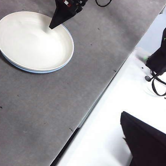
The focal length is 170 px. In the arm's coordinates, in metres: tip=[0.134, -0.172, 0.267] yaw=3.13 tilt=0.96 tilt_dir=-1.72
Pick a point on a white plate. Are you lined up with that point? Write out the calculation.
White plate: at (33, 41)
Where the gripper would land if it went straight down: (35, 163)
Offset right in the picture ≈ -0.025 m
Offset up in the picture ≈ 0.295 m
Picture right, in the arm's axes = (cos(yaw), sin(yaw)) = (cos(3.13), sin(3.13)) = (-1.000, 0.012)
Picture up, in the arm's axes = (-sin(yaw), cos(yaw)) = (-0.012, -1.000)
Move = offset right · picture right + offset up · picture up = -0.025 · (-1.000, 0.012) + 0.295 · (-0.012, -1.000) = (0.021, -0.295) m
New position = tip + move = (0.134, -0.172) + (0.021, -0.295) = (0.155, -0.467) m
Distance to move = √(0.021² + (-0.295)²) = 0.296 m
Lined up (within 0.02 m)? 0.296 ≥ 0.02, so no
